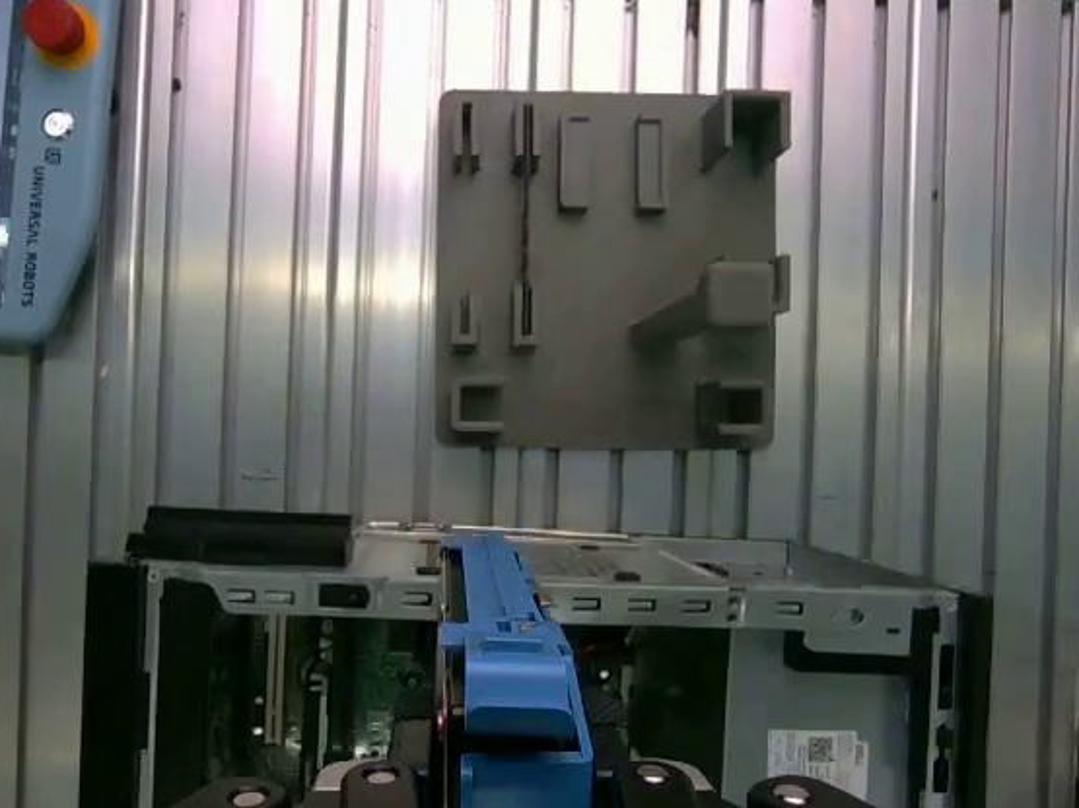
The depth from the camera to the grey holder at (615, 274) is 0.471 meters.
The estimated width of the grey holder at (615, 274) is 0.203 meters.
